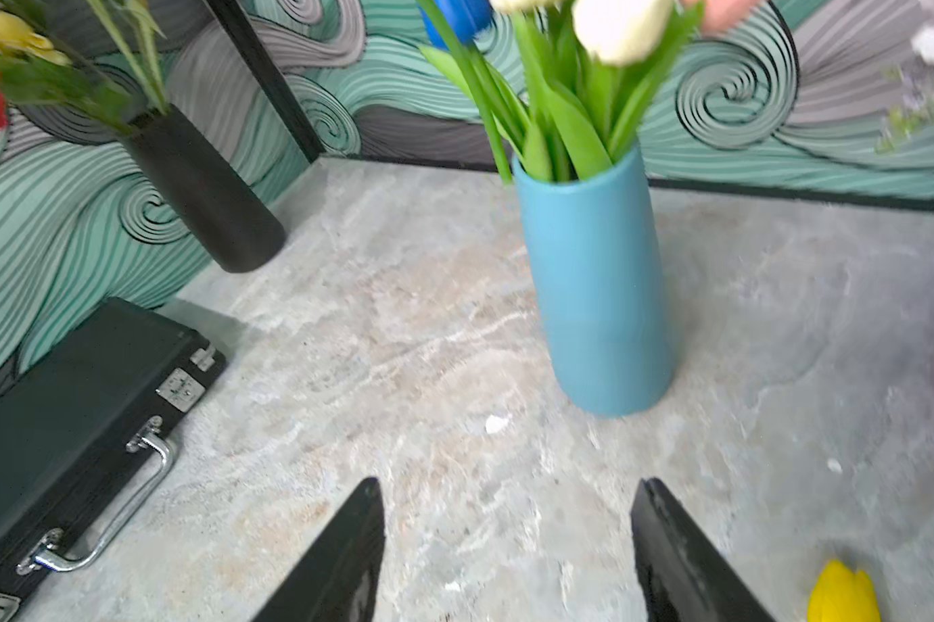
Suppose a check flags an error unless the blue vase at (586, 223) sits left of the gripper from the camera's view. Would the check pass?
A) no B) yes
A
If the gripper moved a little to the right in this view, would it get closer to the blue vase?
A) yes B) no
A
